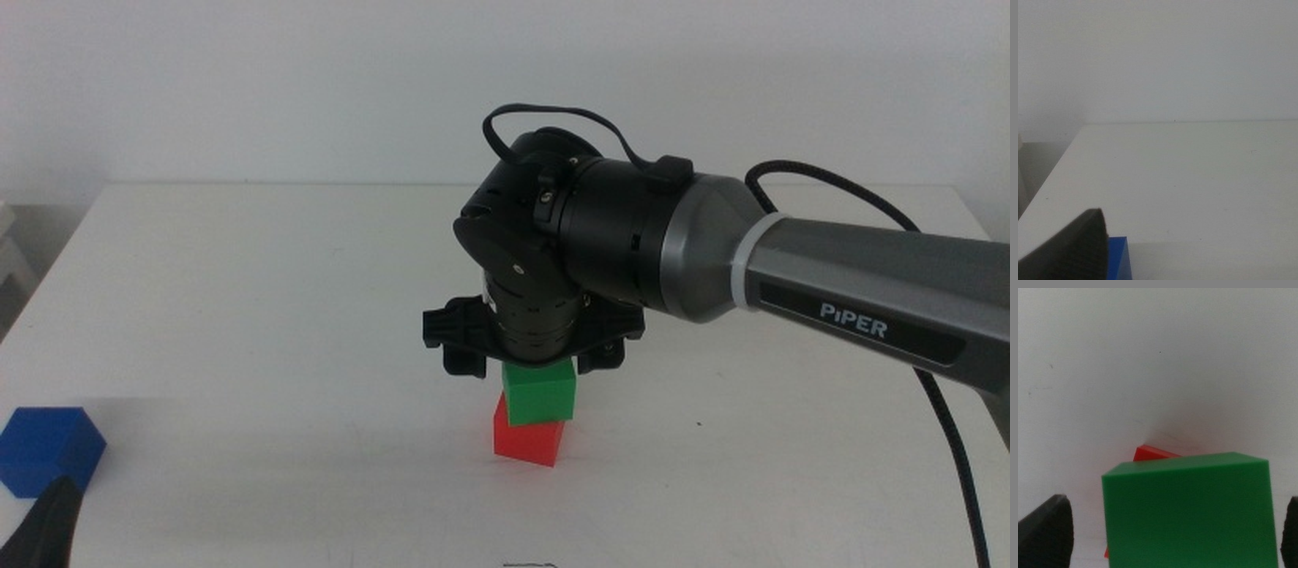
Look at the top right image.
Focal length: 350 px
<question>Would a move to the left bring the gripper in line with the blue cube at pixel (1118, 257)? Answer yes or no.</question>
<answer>yes</answer>
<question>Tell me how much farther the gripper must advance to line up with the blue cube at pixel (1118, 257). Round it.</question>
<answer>13 centimetres</answer>
